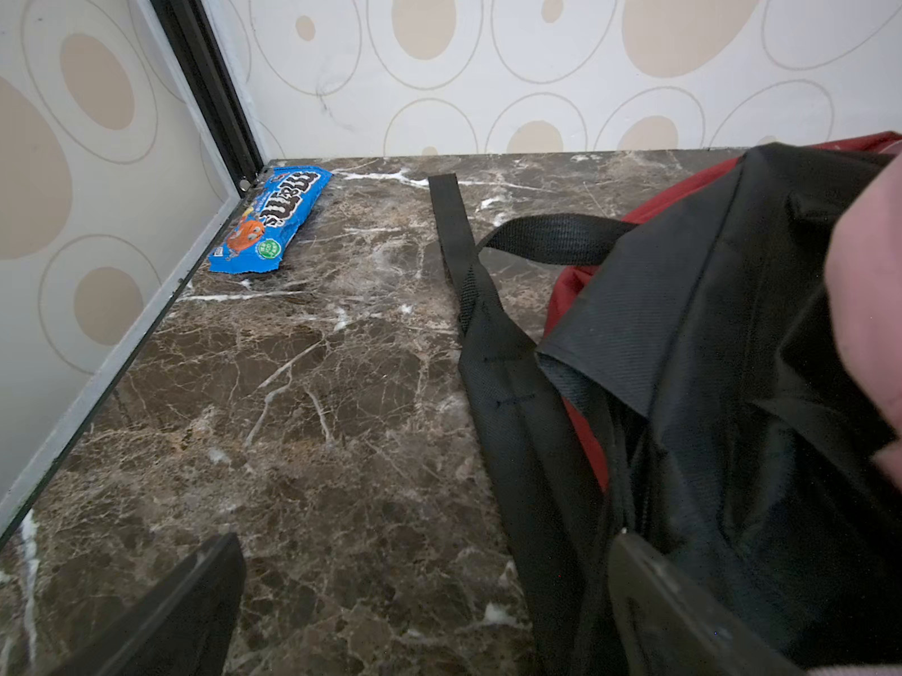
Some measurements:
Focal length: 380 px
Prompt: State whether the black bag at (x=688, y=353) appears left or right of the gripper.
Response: right

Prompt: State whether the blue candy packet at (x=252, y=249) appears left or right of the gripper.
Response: left

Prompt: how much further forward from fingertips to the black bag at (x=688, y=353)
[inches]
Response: 2.4 inches

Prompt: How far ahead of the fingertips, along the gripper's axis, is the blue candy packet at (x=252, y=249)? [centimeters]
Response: 21.6 centimeters

